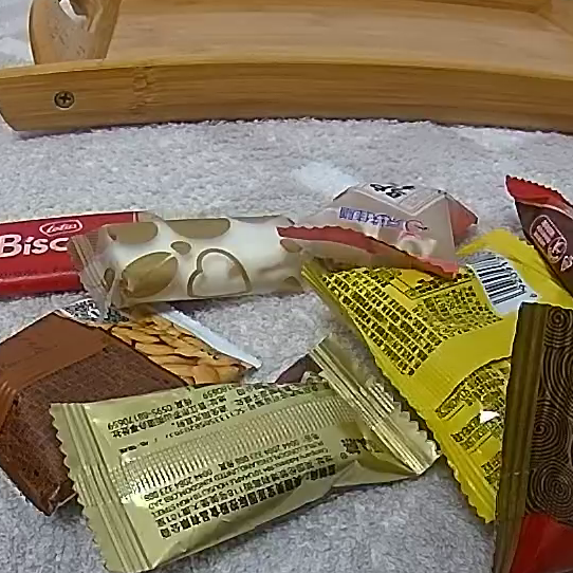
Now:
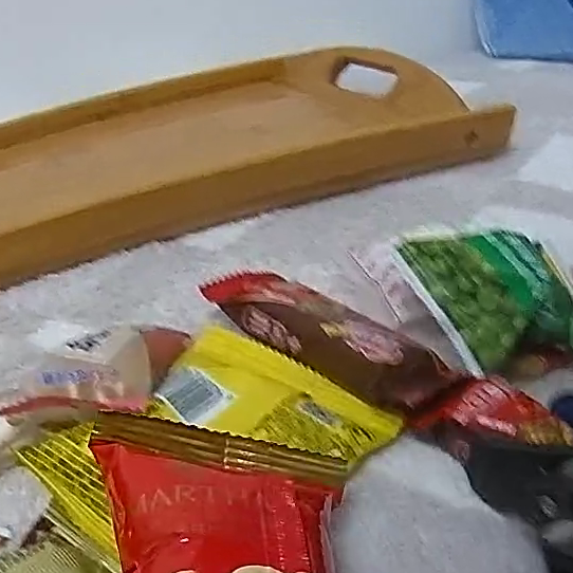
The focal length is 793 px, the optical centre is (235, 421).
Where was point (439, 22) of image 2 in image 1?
out of view
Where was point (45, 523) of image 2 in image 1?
[312, 365]
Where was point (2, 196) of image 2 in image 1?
[256, 34]
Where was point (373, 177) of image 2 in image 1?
out of view
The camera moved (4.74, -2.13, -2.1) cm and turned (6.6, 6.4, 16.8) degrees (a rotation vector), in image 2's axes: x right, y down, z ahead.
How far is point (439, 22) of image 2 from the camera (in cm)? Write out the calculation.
Match in image 1: out of view, so can't triangulate
Depth by eye ≈ 74.5 cm
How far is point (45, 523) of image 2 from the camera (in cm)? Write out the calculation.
Match in image 1: (312, 365)
Lens distortion: small
Corrected for the turn = (312, 365) rotated by (-6.6, -6.4, -16.8) degrees = (218, 448)
Shift in x = 218 − 45 = 173 px
Pixels from centre = 218 − 235 = -17 px
Depth = (focal length × move right − pixels from centre × move ahead) / shift = (793 × 4.74 − (-17) × (-2.1)) / 173 = (3758.82 − 35.7) / 173 = 3723.12 / 173 = 21.5 cm
